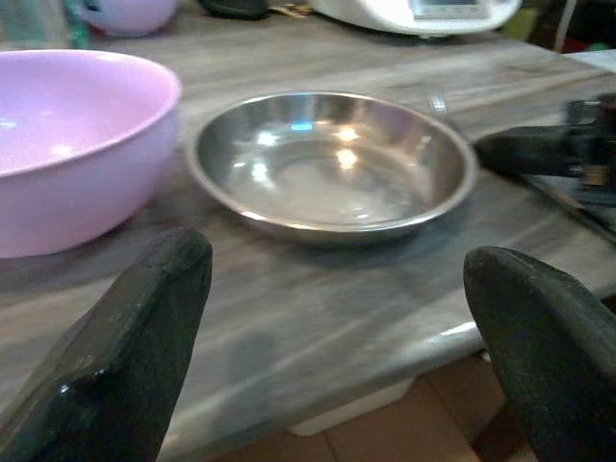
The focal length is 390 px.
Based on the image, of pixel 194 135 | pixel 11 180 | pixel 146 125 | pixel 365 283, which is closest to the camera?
pixel 11 180

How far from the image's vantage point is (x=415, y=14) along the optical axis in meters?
0.487

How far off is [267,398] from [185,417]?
0.028 m

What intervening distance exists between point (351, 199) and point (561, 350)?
16.7 cm

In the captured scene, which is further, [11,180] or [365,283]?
[365,283]

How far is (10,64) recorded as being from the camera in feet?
0.680

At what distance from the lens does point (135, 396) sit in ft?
0.203

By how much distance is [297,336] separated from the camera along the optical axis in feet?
0.510

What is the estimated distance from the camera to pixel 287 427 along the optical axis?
0.453 ft

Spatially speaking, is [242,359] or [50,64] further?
[50,64]

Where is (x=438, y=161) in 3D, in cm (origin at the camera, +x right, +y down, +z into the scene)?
(7.7, -4.2, 23.8)

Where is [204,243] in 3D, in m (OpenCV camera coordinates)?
(-0.026, 0.003, 0.095)

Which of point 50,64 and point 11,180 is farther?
point 50,64

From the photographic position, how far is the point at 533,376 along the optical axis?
7.3 centimetres

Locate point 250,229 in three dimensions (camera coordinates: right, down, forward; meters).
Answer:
(-0.031, 0.000, 0.201)

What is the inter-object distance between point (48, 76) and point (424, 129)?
0.726ft

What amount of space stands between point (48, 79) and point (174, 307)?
207mm

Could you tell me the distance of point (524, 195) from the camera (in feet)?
0.789

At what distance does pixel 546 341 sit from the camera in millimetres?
70

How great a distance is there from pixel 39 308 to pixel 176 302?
0.391 feet

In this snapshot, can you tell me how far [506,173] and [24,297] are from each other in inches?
10.83

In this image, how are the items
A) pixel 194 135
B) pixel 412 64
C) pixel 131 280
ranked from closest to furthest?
pixel 131 280
pixel 194 135
pixel 412 64

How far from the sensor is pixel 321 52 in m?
0.463
